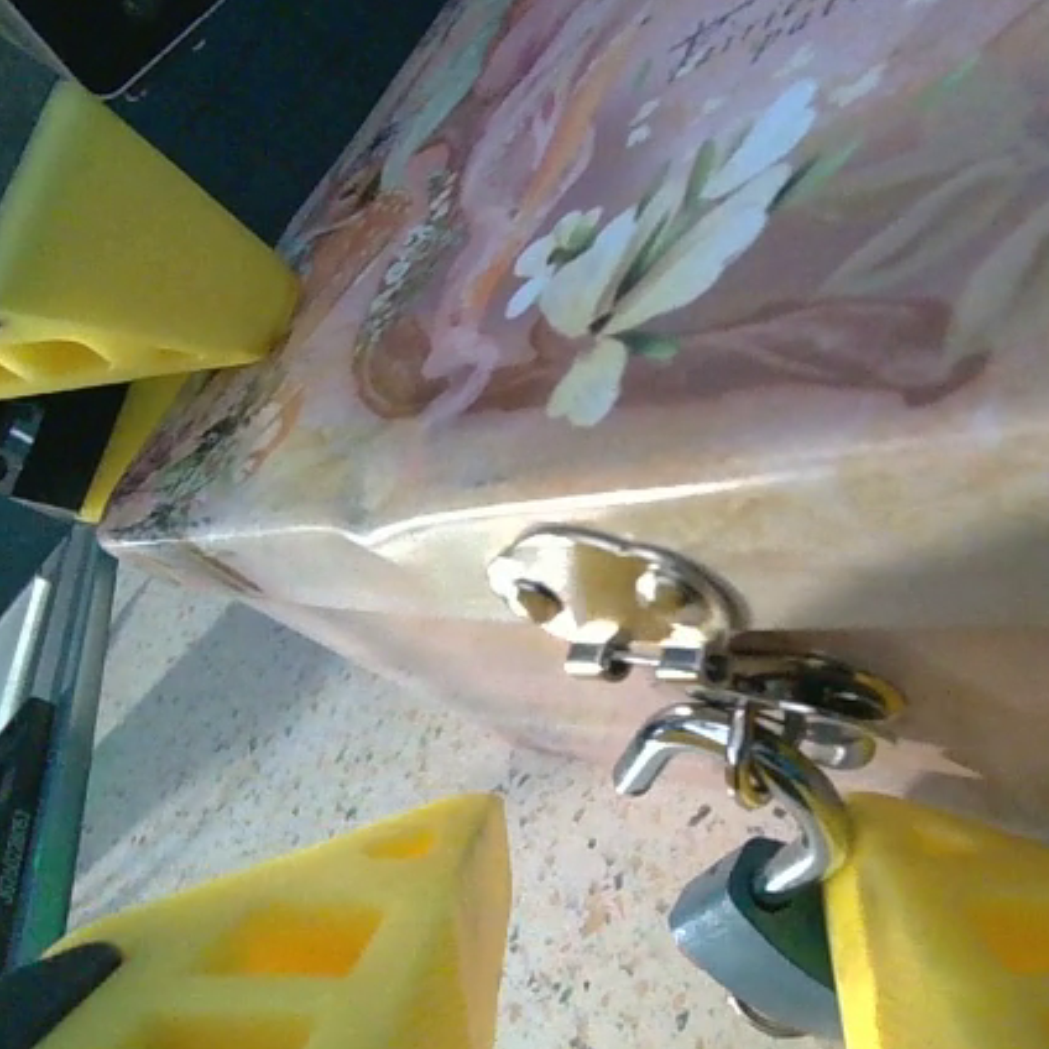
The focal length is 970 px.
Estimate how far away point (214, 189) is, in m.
0.572
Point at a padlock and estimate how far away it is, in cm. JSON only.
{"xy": [763, 948], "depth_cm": 8.9}
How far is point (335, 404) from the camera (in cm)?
10.5
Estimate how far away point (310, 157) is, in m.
0.586
